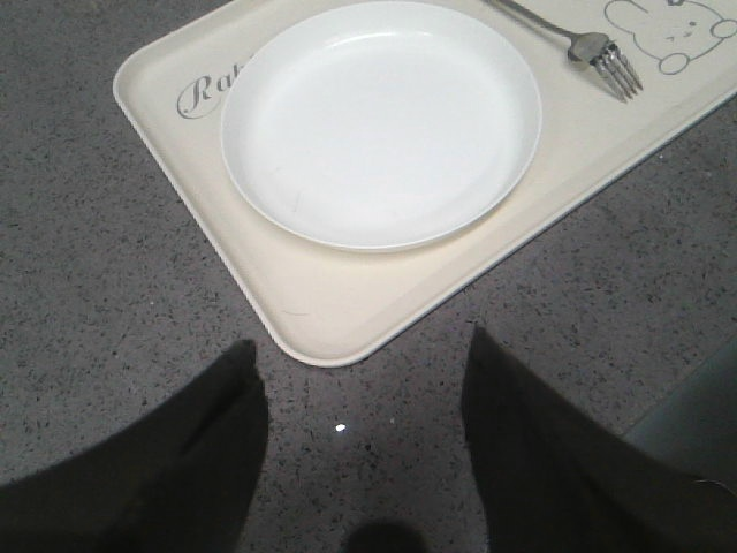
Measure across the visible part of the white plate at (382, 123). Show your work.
Physical size ≈ 18.1 cm
Opposite edges: (222, 125), (540, 125)
Size in the image = 540 - 222 = 318 px
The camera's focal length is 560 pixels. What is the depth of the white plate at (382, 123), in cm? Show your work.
Distance = focal length × physical size / size in the image = 560 × 18.1 / 318 = 31.9 cm
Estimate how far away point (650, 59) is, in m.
0.347
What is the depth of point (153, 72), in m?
0.383
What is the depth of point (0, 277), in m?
0.319
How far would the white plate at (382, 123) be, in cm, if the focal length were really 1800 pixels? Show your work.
Distance = focal length × physical size / size in the image = 1800 × 18.1 / 318 = 102.5 cm
